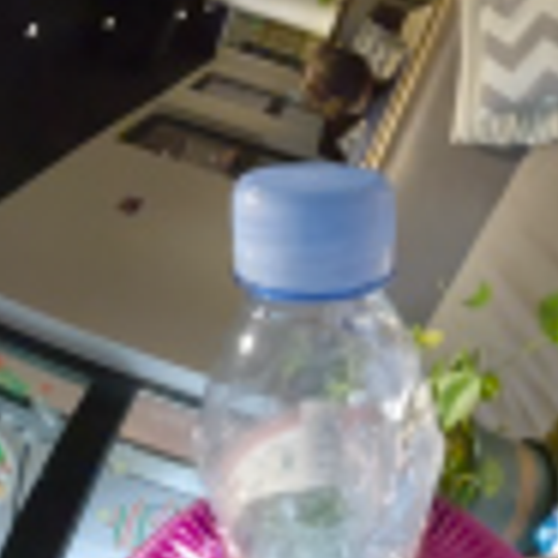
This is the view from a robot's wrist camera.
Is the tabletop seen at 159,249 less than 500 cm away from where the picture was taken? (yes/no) Yes
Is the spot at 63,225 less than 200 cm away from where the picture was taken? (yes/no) No
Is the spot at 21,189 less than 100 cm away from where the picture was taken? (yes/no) No
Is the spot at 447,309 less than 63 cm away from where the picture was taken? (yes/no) No
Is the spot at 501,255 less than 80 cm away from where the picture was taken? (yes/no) No
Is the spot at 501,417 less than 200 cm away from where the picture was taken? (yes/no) Yes
